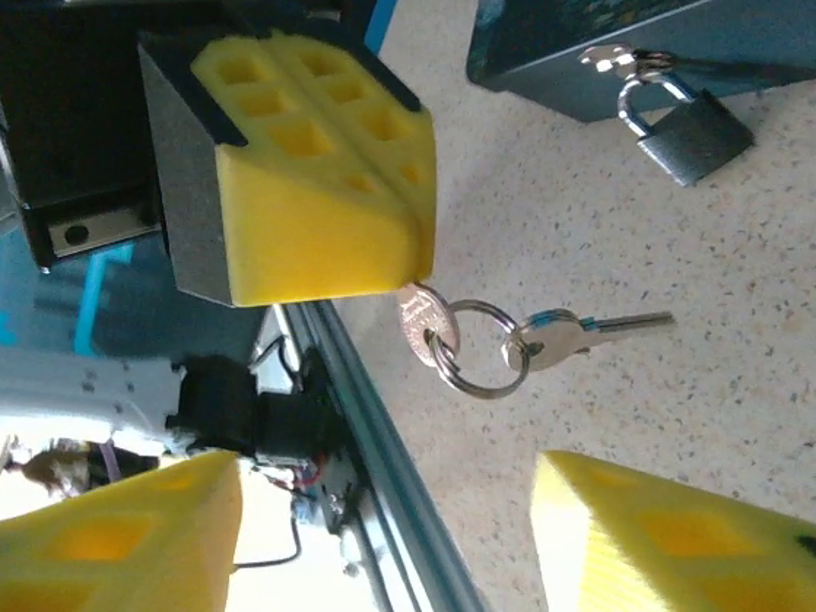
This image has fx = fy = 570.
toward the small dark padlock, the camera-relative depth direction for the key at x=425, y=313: farther
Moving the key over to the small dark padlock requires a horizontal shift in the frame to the right.
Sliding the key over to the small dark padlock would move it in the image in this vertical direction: up.
